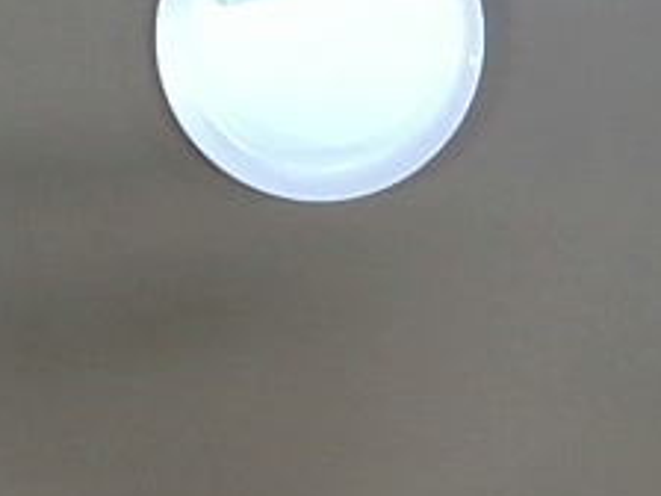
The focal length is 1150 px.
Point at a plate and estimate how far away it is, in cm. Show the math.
Pixel: (320, 90)
Endpoints: (157, 36), (482, 36)
Size in pixels = 482 - 157 = 325 px
True size ≈ 18.4 cm
Distance = focal length × true size / size in pixels = 1150 × 18.4 / 325 = 65.1 cm
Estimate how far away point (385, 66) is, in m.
0.660
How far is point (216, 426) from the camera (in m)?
0.699
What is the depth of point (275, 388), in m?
0.694
